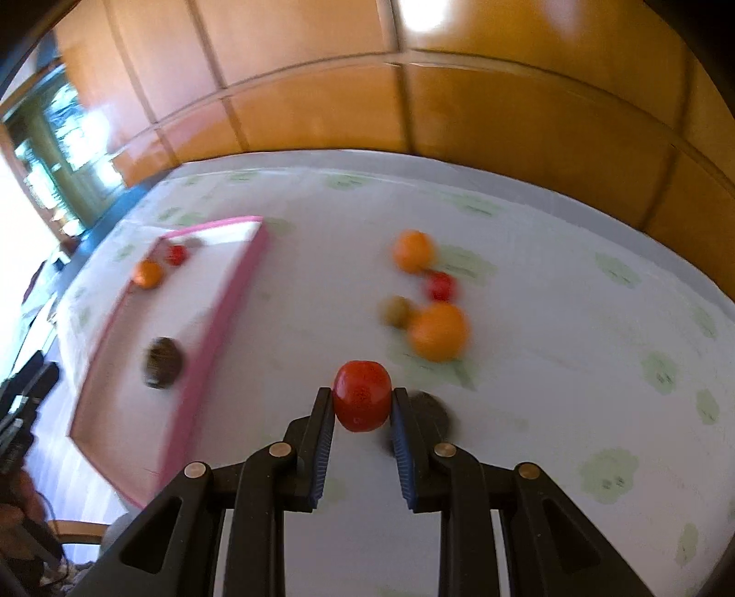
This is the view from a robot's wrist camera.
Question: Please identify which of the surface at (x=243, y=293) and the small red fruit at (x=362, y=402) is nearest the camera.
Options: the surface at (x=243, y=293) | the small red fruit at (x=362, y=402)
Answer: the small red fruit at (x=362, y=402)

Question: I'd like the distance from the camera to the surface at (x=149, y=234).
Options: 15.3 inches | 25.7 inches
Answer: 15.3 inches

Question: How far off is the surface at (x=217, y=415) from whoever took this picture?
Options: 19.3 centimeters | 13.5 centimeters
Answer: 19.3 centimeters

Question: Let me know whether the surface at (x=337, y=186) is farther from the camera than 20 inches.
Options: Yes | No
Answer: No

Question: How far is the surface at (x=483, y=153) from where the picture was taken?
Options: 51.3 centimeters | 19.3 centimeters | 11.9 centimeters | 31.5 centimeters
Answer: 31.5 centimeters

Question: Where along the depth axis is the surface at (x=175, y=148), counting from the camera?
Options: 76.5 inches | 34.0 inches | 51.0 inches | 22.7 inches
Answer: 22.7 inches

